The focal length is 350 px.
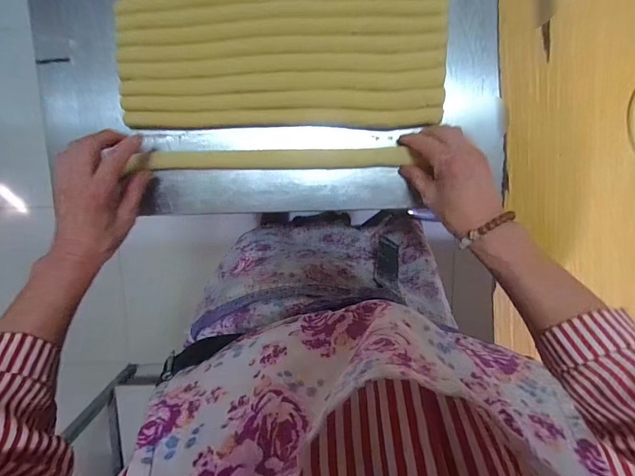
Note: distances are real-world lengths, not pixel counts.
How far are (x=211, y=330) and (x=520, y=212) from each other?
38.3 centimetres

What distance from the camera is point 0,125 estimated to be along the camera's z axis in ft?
4.39

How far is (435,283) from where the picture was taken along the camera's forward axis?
0.43m

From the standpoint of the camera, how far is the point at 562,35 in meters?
0.40

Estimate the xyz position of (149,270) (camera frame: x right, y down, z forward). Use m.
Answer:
(-0.753, 0.147, 1.510)

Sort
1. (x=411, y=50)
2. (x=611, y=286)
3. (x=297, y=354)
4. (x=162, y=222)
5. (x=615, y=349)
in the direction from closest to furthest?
(x=297, y=354), (x=615, y=349), (x=411, y=50), (x=611, y=286), (x=162, y=222)

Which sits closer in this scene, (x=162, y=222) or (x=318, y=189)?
(x=318, y=189)

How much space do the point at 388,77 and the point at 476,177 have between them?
158 mm

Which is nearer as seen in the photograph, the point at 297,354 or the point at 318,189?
the point at 297,354

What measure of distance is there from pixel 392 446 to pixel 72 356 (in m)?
1.36

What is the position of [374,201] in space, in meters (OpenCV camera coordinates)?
(0.069, -0.046, 0.431)

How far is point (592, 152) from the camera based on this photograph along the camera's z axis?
0.42 meters

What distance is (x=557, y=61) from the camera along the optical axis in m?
0.41

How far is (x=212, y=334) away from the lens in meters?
0.34

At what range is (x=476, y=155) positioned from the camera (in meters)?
0.35

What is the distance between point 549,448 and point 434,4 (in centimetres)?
41.1

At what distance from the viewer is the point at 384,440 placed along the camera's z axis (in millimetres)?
143

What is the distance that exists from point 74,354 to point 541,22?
1464 millimetres

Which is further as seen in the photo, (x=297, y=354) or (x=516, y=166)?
(x=516, y=166)

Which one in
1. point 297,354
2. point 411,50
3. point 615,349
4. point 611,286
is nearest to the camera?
point 297,354

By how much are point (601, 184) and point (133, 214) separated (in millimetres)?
546

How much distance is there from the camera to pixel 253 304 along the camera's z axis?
350mm

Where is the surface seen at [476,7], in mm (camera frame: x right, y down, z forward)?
(181, -264, 397)
